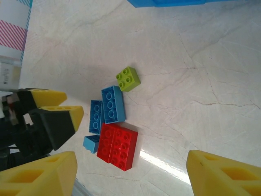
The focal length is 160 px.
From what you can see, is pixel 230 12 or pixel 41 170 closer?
pixel 41 170

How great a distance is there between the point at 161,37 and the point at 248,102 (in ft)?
0.495

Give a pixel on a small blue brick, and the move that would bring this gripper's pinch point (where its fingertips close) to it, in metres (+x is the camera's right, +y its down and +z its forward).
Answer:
[92, 143], offset (-0.068, 0.046, 0.197)

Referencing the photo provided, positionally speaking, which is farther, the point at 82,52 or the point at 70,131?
the point at 82,52

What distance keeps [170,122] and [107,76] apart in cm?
15.7

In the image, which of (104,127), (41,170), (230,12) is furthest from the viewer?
(104,127)

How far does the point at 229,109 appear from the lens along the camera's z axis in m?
0.194

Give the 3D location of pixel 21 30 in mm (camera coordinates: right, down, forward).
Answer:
(-424, -266, 625)

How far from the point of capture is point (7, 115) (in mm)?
207

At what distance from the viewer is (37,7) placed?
0.547 meters

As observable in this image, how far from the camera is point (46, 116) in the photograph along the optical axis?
0.199 m

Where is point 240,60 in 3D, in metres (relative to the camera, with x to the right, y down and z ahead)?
(0.134, -0.045, 0.190)

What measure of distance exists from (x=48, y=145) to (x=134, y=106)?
0.467ft

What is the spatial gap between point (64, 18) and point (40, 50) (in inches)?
5.57

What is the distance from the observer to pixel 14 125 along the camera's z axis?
0.660 feet

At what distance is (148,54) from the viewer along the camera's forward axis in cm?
26.8

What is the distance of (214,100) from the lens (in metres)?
0.205

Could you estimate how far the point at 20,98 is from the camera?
0.881 feet
